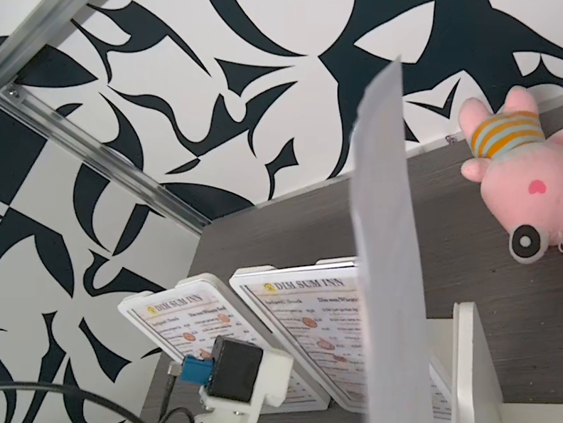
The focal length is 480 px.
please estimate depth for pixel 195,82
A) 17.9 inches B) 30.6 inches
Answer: B) 30.6 inches
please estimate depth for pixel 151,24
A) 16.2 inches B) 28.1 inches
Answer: B) 28.1 inches
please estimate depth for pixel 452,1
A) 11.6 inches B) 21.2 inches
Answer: B) 21.2 inches
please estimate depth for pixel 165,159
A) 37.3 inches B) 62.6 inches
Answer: A) 37.3 inches
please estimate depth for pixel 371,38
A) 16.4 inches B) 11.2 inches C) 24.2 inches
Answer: C) 24.2 inches
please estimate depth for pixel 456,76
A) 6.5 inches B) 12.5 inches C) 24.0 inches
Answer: C) 24.0 inches
